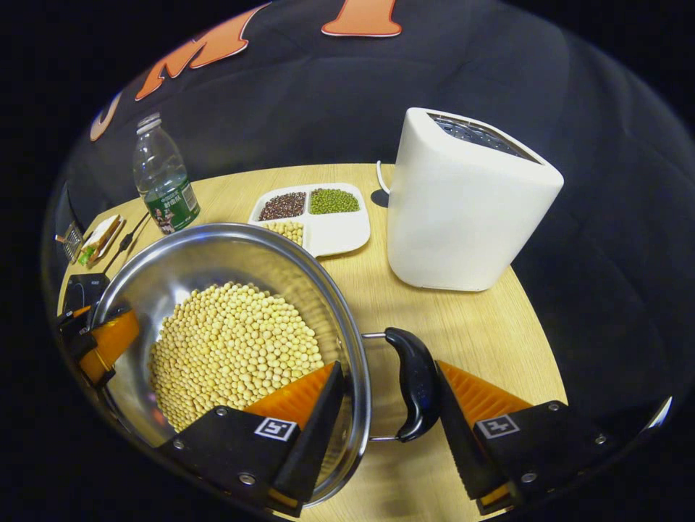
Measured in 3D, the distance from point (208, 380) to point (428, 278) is 8.9 inches.
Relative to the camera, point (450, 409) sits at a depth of 3.3 inches.
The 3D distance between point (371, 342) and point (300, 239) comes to 6.0 inches.
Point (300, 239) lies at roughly 10.5 inches from the camera.
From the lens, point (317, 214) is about 11.8 inches away.
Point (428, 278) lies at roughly 8.1 inches from the camera.
